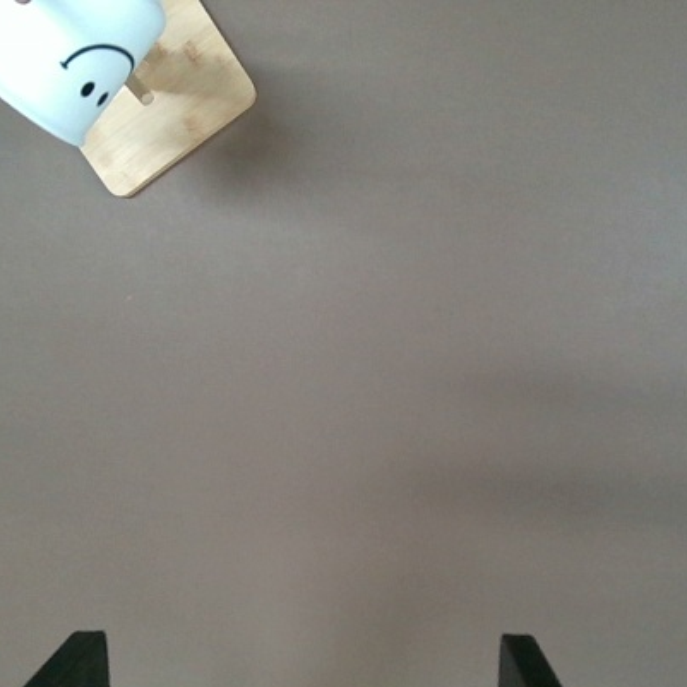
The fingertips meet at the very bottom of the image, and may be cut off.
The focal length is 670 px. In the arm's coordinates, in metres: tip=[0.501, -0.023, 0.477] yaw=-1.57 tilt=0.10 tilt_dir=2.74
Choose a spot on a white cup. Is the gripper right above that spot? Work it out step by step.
White cup: pixel (57, 59)
Going straight down, the gripper lands at: (355, 393)
Offset right in the picture ≈ -0.138 m
Offset up in the picture ≈ 0.210 m
Picture right, in the arm's axes = (cos(yaw), sin(yaw)) = (cos(-1.57), sin(-1.57)) = (0.001, -1.000)
Picture up, in the arm's axes = (-sin(yaw), cos(yaw)) = (1.000, 0.001)
Move = offset right × picture right + offset up × picture up = -0.138 × (0.001, -1.000) + 0.210 × (1.000, 0.001) = (0.210, 0.138) m
Target = tip + move = (0.501, -0.023) + (0.210, 0.138) = (0.711, 0.115) m
Distance to move = √(0.210² + 0.138²) = 0.251 m
Lined up (within 0.02 m)? 0.251 ≥ 0.02, so no
